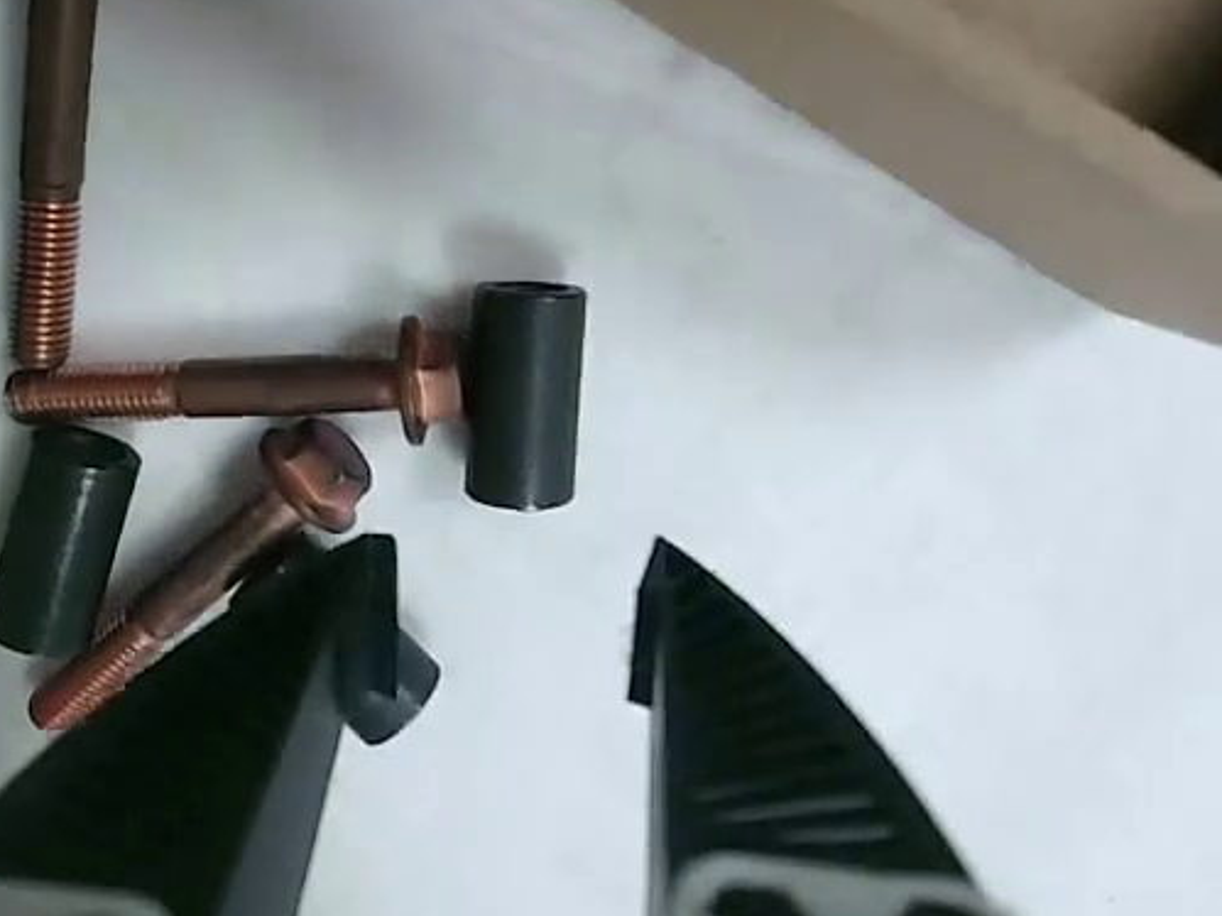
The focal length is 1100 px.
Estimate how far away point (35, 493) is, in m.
0.172
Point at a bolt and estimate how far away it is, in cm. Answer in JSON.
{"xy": [228, 388], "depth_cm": 17.4}
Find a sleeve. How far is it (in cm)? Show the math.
Location: (527, 393)
Opposite edges: (513, 508), (529, 283)
Span in the image = √((529 - 513)² + (508 - 283)²) = 226 px
True span ≈ 3.5 cm
Distance from the camera = focal length × true span / span in the image = 1100 × 3.5 / 226 = 17.0 cm
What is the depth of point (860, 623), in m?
0.200
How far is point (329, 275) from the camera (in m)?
0.182
